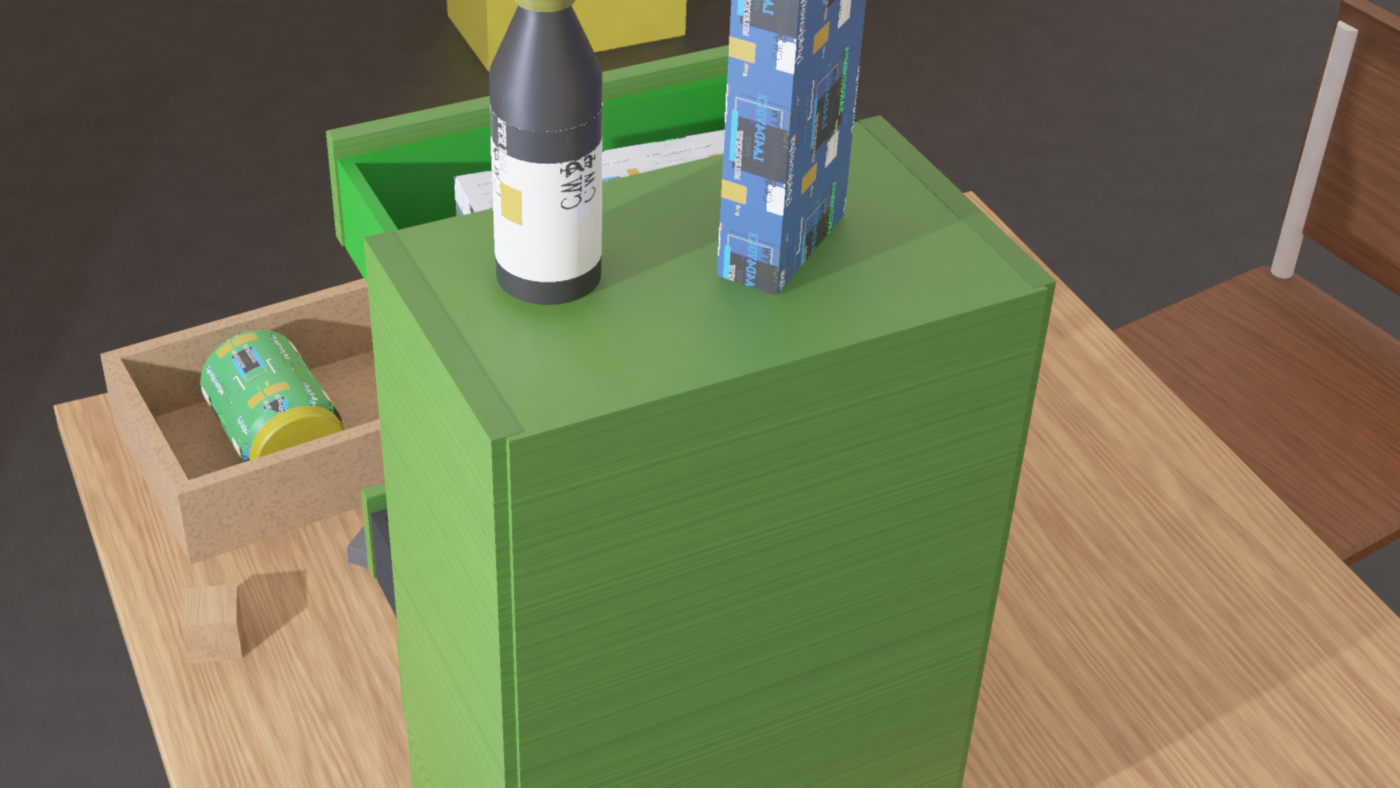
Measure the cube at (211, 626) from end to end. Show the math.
Actual span ≈ 5.6 cm
Edges: (208, 586), (215, 660)
Apparent span = sqrt((215 - 208)^2 + (660 - 586)^2) = 74 px
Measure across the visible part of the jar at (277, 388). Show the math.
Actual span ≈ 8.4 cm
Edges: (221, 423), (309, 370)
Apparent span = sqrt((309 - 221)^2 + (423 - 370)^2) = 103 px
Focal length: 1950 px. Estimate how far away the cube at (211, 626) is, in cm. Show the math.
Depth = focal length * actual span / apparent span = 1950 * 5.6 / 74 = 147.6 cm
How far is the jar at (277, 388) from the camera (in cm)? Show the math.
Depth = focal length * actual span / apparent span = 1950 * 8.4 / 103 = 159.0 cm
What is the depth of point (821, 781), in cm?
121.8
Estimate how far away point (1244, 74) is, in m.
3.881
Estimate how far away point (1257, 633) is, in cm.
154.0
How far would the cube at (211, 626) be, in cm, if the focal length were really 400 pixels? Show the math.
Depth = focal length * actual span / apparent span = 400 * 5.6 / 74 = 30.3 cm
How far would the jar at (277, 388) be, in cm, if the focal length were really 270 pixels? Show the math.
Depth = focal length * actual span / apparent span = 270 * 8.4 / 103 = 22.0 cm
